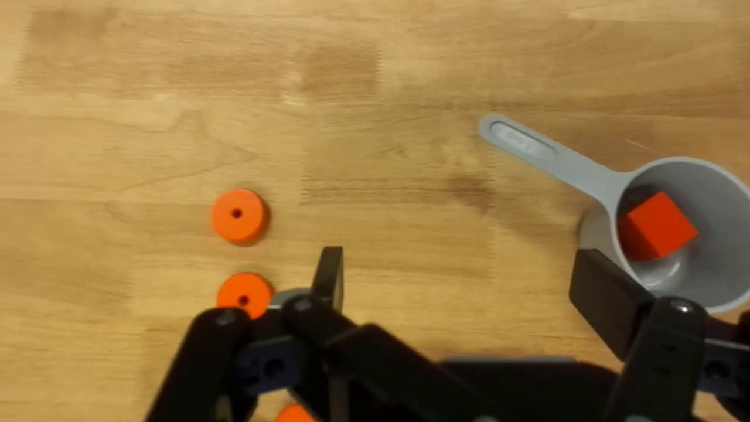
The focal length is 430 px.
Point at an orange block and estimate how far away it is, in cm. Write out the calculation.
Position in the image: (657, 230)
Endpoints: (638, 206), (668, 254)
Apparent size = √((668 − 638)² + (254 − 206)²) = 57 px
Actual size ≈ 3.3 cm
Depth = focal length × actual size / apparent size = 430 × 3.3 / 57 = 24.9 cm
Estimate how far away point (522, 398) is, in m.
0.09
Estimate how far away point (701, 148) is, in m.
0.31
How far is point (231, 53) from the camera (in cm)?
32.4
